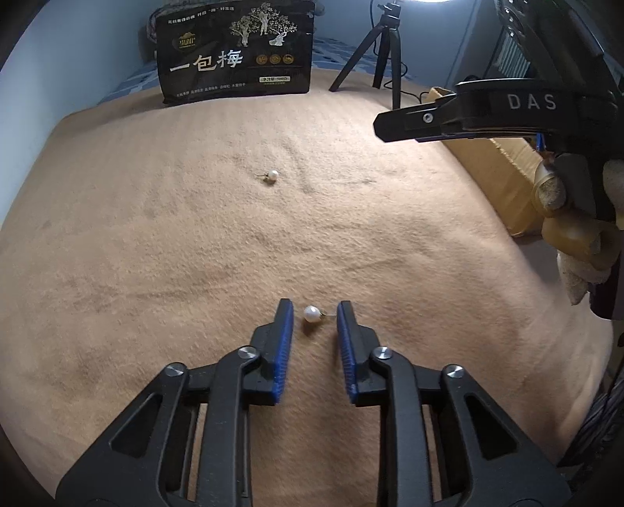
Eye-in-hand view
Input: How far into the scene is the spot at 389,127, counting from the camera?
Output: That's 121 mm.
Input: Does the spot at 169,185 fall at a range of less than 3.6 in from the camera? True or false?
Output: false
